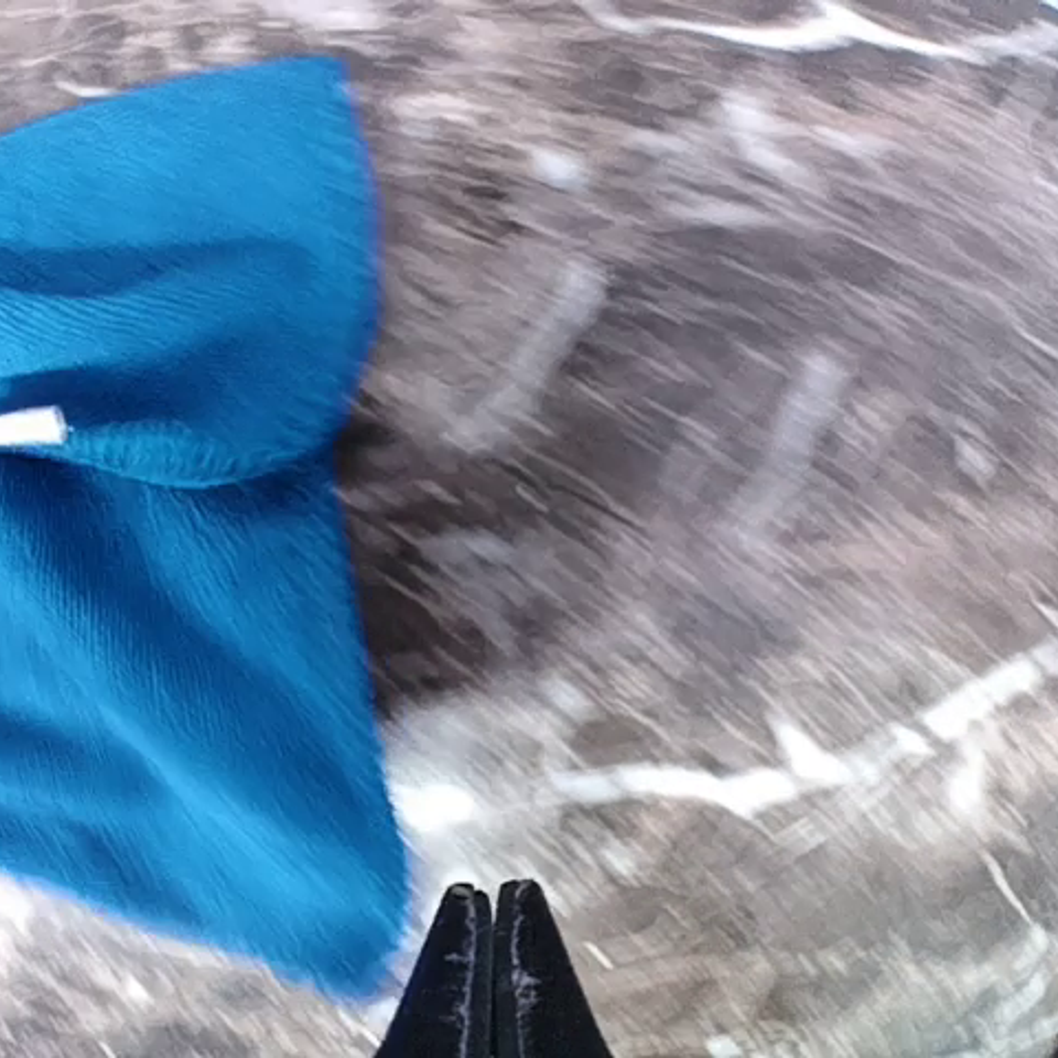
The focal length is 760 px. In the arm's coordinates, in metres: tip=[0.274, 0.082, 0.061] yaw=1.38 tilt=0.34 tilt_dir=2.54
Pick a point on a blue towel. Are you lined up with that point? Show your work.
Blue towel: at (84, 660)
Going straight down, the gripper lands at: (456, 761)
Offset right in the picture ≈ -0.068 m
Offset up in the picture ≈ 0.026 m
Picture right, in the arm's axes = (cos(yaw), sin(yaw)) = (cos(1.38), sin(1.38)) = (0.190, 0.982)
Picture up, in the arm's axes = (-sin(yaw), cos(yaw)) = (-0.982, 0.190)
Move = offset right * picture right + offset up * picture up = -0.068 * (0.190, 0.982) + 0.026 * (-0.982, 0.190) = (-0.038, -0.062) m
Goal = tip + move = (0.274, 0.082) + (-0.038, -0.062) = (0.236, 0.020) m
Length of the move = sqrt((-0.038)^2 + (-0.062)^2) = 0.073 m
Lined up (within 0.02 m)? 0.073 >= 0.02, so no
